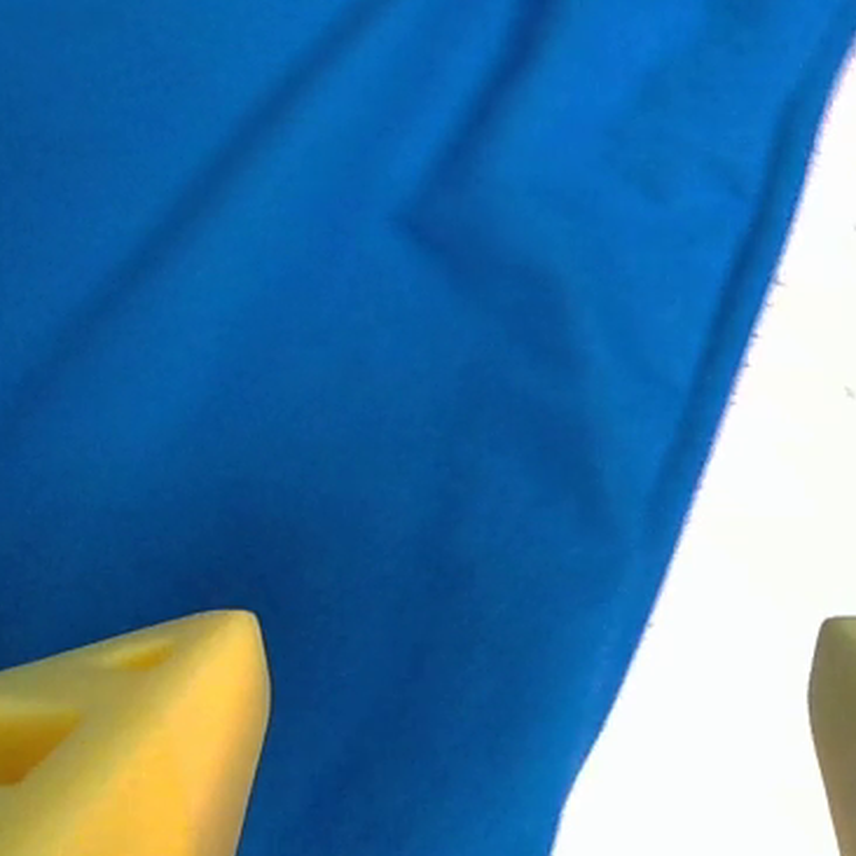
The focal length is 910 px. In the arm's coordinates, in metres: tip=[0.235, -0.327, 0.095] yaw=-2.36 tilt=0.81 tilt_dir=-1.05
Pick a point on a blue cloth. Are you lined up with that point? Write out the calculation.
Blue cloth: pixel (293, 155)
Going straight down, the gripper lands at: (428, 641)
Gap right in the image ≈ -0.031 m
Gap up in the image ≈ 0.094 m
Image right, in the arm's axes = (cos(yaw), sin(yaw)) = (cos(-2.36), sin(-2.36)) = (-0.710, -0.704)
Image up, in the arm's axes = (-sin(yaw), cos(yaw)) = (0.704, -0.710)
Move = gap right · image right + gap up · image up = -0.031 · (-0.710, -0.704) + 0.094 · (0.704, -0.710) = (0.088, -0.045) m
Target = tip + move = (0.235, -0.327) + (0.088, -0.045) = (0.323, -0.372) m
Length of the move = √(0.088² + (-0.045)²) = 0.099 m
Lined up (within 0.02 m)? 0.099 ≥ 0.02, so no
